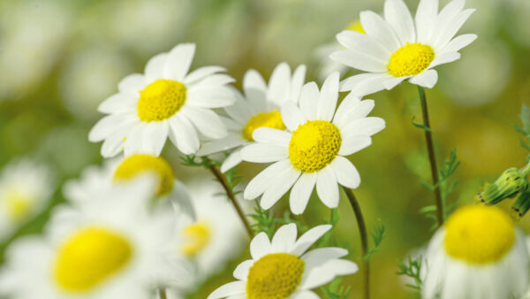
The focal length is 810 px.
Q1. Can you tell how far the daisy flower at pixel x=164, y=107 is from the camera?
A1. 18.7cm.

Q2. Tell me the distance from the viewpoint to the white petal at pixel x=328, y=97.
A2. 17.2cm.

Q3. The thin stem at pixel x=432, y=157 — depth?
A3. 17.4cm.

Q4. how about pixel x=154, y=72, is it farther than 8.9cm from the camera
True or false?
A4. True.

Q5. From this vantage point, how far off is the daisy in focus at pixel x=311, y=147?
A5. 16.6cm.

